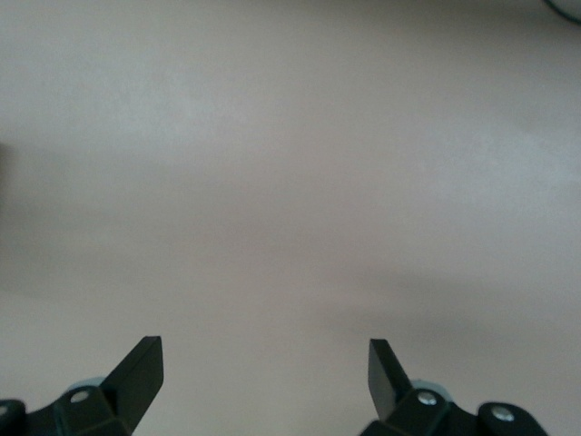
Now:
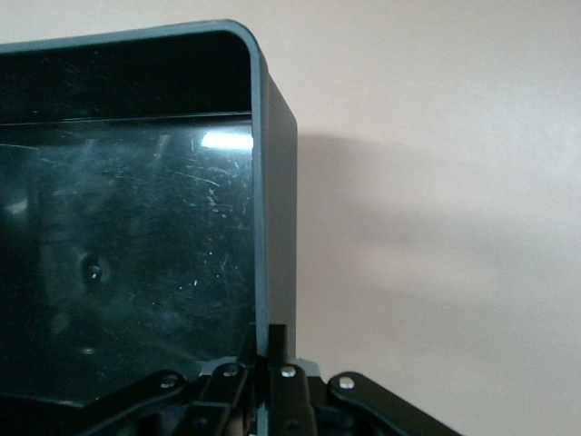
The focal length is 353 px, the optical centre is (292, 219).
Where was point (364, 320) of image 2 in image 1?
[386, 240]
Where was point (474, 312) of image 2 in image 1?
[446, 233]
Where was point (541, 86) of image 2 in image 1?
[470, 111]
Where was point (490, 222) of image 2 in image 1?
[451, 181]
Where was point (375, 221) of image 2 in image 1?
[390, 182]
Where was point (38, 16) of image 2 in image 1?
[212, 79]
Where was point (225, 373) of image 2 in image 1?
on the gripper
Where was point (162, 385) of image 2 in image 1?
on the gripper
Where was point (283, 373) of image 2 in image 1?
on the gripper
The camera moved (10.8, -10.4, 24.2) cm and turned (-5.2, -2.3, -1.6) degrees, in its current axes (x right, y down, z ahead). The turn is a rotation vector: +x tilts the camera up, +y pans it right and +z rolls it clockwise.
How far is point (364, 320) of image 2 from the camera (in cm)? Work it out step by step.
Same point in image 1: (386, 240)
Lens distortion: small
Without the rotation = (386, 240) rotated by (5.2, 2.3, 1.6) degrees = (401, 211)
Shift in y = 211 − 320 = -109 px
Pixels from centre = 211 − 219 = -8 px
Depth = (focal length × move down − pixels from centre × move ahead) / shift = (353 × (-10.4) − (-8) × 24.2) / (-109) = (-3671.2 − (-193.6)) / (-109) = -3477.6 / (-109) = 31.9 cm
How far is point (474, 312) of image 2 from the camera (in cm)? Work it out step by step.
Same point in image 1: (446, 233)
Lens distortion: small
Without the rotation = (446, 233) rotated by (5.2, 2.3, 1.6) degrees = (463, 205)
Shift in y = 205 − 312 = -107 px
Pixels from centre = 205 − 219 = -14 px
Depth = (focal length × move down − pixels from centre × move ahead) / shift = (353 × (-10.4) − (-14) × 24.2) / (-107) = (-3671.2 − (-338.8)) / (-107) = -3332.4 / (-107) = 31.1 cm
